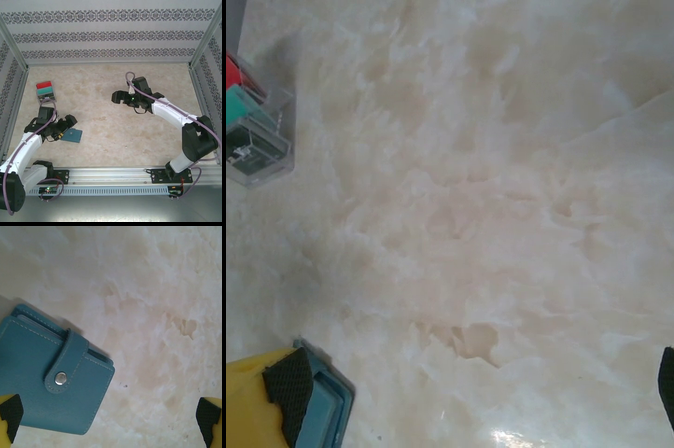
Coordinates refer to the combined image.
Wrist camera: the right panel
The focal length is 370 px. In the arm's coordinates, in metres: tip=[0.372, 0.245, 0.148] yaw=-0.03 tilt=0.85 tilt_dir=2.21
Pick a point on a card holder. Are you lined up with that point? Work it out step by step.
Card holder: pixel (252, 147)
Spot straight below the gripper: (625, 327)
Error right in the image ≈ -0.372 m
Error up in the image ≈ 0.178 m
Image right, in the arm's axes = (cos(yaw), sin(yaw)) = (cos(-0.03), sin(-0.03)) = (1.000, -0.030)
Image up, in the arm's axes = (-sin(yaw), cos(yaw)) = (0.030, 1.000)
Move = error right · image right + error up · image up = -0.372 · (1.000, -0.030) + 0.178 · (0.030, 1.000) = (-0.367, 0.189) m
Target = tip + move = (0.372, 0.245) + (-0.367, 0.189) = (0.005, 0.434) m
Length of the move = √((-0.367)² + 0.189²) = 0.413 m
Lined up (within 0.02 m)? 0.413 ≥ 0.02, so no
